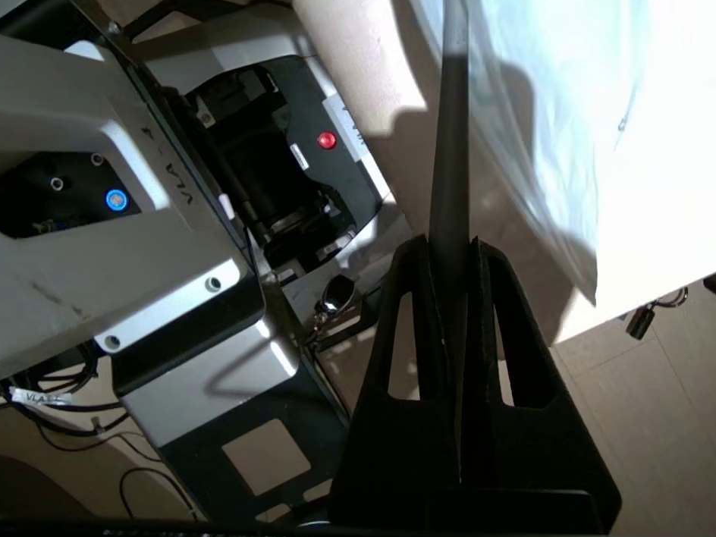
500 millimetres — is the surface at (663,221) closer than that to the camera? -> yes
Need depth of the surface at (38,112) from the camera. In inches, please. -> Estimated at 10.4 inches.
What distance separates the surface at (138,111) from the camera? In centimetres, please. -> That's 36.5 centimetres.
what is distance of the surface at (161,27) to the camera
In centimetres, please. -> Roughly 78.8 centimetres.
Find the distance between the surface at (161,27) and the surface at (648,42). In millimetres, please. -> I get 769 millimetres.
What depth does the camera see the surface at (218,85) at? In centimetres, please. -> Depth: 78.1 centimetres.
